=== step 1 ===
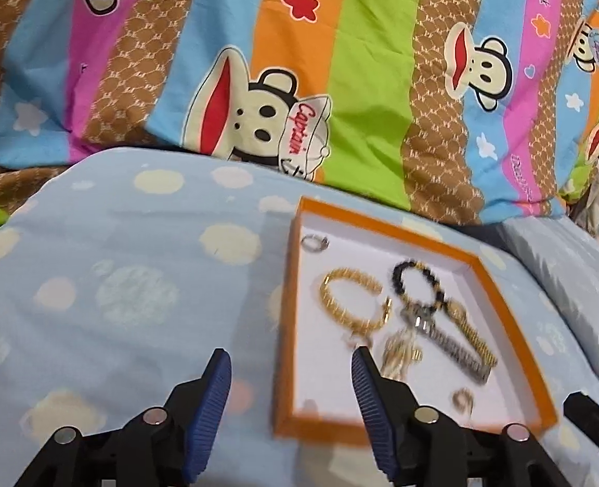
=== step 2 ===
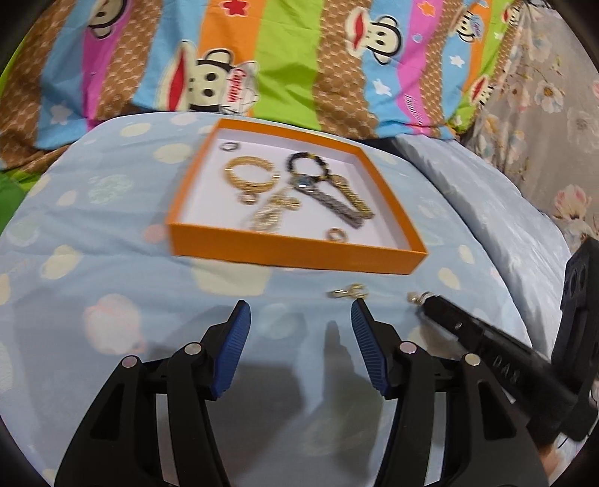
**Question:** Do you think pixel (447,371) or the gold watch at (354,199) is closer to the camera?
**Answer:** Pixel (447,371)

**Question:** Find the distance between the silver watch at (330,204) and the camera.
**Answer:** Approximately 23.3 centimetres

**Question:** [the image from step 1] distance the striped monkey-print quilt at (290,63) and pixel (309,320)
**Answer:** Approximately 38.9 centimetres

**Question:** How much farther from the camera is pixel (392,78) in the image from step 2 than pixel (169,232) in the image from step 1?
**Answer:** 26.9 centimetres

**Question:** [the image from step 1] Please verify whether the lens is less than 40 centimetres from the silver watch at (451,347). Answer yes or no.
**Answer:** Yes

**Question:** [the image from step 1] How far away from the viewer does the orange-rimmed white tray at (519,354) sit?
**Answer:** Approximately 21.5 centimetres

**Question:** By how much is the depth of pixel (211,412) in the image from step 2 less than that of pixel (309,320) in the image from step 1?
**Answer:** 11.6 centimetres

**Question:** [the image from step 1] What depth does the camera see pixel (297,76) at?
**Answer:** Approximately 43.5 centimetres

